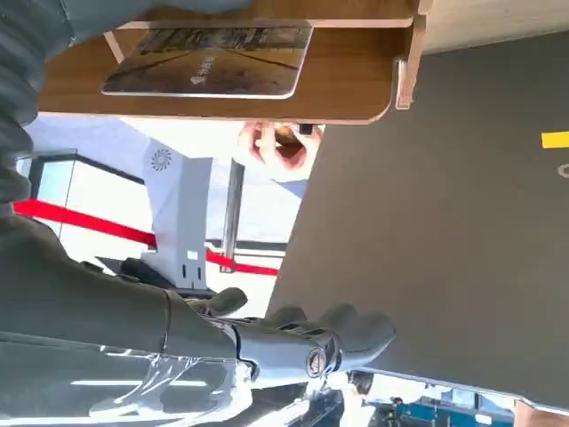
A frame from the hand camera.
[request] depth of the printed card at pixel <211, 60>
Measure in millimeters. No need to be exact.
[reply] 115 mm
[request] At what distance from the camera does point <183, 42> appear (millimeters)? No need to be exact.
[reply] 123 mm
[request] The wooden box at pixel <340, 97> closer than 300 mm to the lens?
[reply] Yes
